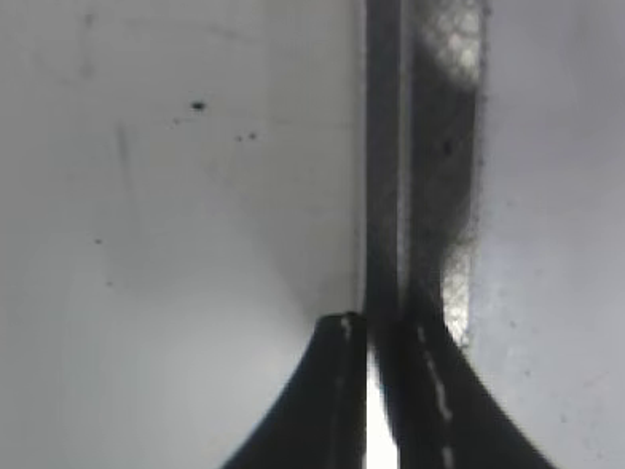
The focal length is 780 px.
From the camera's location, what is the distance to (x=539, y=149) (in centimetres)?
11.2

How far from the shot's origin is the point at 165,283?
5.10 inches

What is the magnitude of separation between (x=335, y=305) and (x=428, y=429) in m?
0.045

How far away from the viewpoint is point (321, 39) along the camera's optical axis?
109mm

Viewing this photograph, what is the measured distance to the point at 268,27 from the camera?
109mm

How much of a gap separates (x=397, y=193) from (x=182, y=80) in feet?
0.119

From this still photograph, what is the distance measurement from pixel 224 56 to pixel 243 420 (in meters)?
0.063

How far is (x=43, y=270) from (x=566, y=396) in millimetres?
87

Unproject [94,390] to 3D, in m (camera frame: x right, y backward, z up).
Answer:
(-0.037, -0.138, -0.026)

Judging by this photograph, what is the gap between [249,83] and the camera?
114 mm

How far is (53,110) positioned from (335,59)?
0.043 metres

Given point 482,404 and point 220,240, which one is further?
point 220,240

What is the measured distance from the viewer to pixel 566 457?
0.134 meters

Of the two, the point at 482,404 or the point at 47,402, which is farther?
the point at 47,402

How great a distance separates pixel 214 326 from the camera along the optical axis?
13.2cm

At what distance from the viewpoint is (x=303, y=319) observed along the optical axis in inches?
5.18

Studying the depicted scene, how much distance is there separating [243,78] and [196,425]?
0.202 ft

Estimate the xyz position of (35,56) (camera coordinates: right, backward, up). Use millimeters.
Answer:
(-40, -114, 26)

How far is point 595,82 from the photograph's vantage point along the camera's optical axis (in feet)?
0.352

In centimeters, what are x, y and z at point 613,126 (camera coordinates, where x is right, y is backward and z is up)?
(4.3, -11.0, 1.5)
